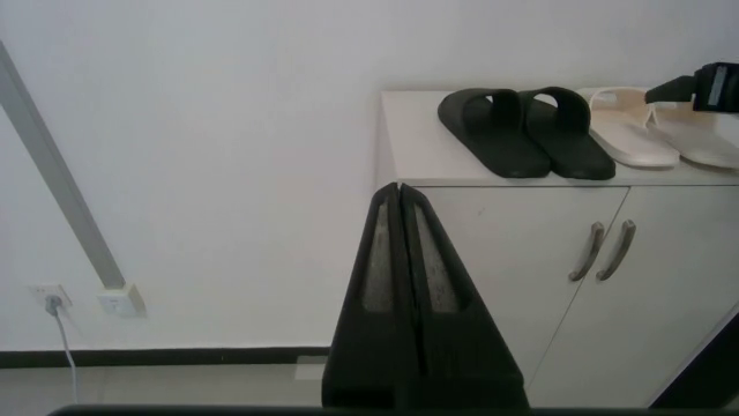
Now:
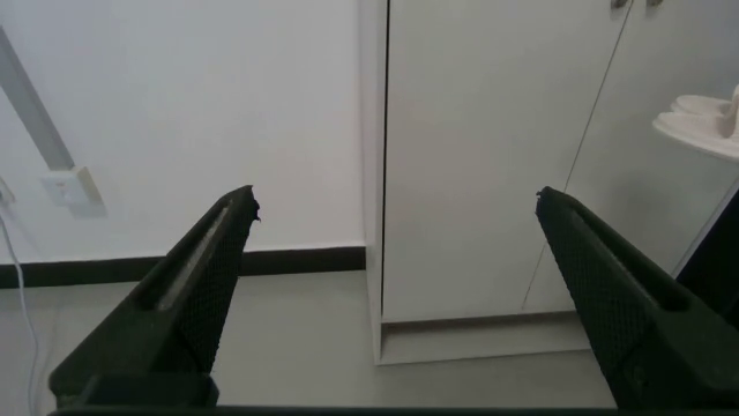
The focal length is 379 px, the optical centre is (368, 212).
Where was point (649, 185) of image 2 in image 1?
[601, 365]
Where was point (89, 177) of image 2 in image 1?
[137, 292]
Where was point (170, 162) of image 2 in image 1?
[206, 284]
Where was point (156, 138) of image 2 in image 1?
[195, 268]
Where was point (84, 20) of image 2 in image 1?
[143, 191]
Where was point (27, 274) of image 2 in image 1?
[75, 357]
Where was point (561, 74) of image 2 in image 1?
[531, 314]
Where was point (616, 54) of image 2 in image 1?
[573, 303]
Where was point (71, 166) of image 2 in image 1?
[122, 285]
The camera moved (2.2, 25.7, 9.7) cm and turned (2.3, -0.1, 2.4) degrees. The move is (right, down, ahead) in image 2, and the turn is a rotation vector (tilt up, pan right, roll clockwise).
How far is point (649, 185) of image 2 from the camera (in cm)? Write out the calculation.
Match in image 1: (601, 365)
Lens distortion: small
With the camera's turn undone = (601, 365) rotated by (-2.3, 0.1, -2.4) degrees = (612, 373)
Shift in y = 373 - 185 = 188 px
Pixels from centre = 373 - 212 = 161 px
Depth = (focal length * move down - pixels from centre * move ahead) / shift = (379 * 25.7 - 161 * 9.7) / 188 = (9740.3 - 1561.7) / 188 = 8178.6 / 188 = 43.5 cm
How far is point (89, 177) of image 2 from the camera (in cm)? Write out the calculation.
Match in image 1: (137, 292)
Lens distortion: small
With the camera's turn undone = (137, 292) rotated by (-2.3, 0.1, -2.4) degrees = (140, 318)
Shift in y = 318 - 177 = 141 px
Pixels from centre = 318 - 212 = 106 px
Depth = (focal length * move down - pixels from centre * move ahead) / shift = (379 * 25.7 - 106 * 9.7) / 141 = (9740.3 - 1028.2) / 141 = 8712.1 / 141 = 61.8 cm
